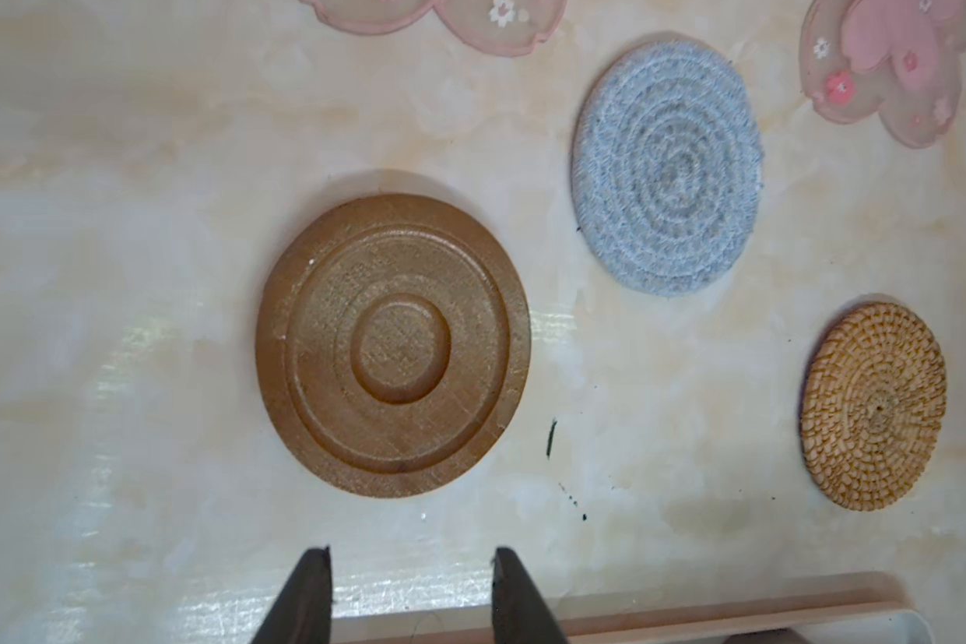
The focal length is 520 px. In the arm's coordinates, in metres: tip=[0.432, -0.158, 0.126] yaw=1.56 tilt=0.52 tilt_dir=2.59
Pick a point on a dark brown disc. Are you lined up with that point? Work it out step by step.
Dark brown disc: at (392, 346)
Where the gripper would land: (323, 412)
Offset right in the picture ≈ 0.028 m
Offset up in the picture ≈ 0.022 m
Picture right, in the arm's axes = (cos(yaw), sin(yaw)) = (cos(1.56), sin(1.56)) = (0.011, 1.000)
Picture up, in the arm's axes = (-sin(yaw), cos(yaw)) = (-1.000, 0.011)
Move = offset right × picture right + offset up × picture up = 0.028 × (0.011, 1.000) + 0.022 × (-1.000, 0.011) = (-0.022, 0.028) m
Target = tip + move = (0.432, -0.158) + (-0.022, 0.028) = (0.410, -0.130) m
Distance to move = √((-0.022)² + 0.028²) = 0.036 m
Lined up (within 0.02 m)? 0.036 ≥ 0.02, so no
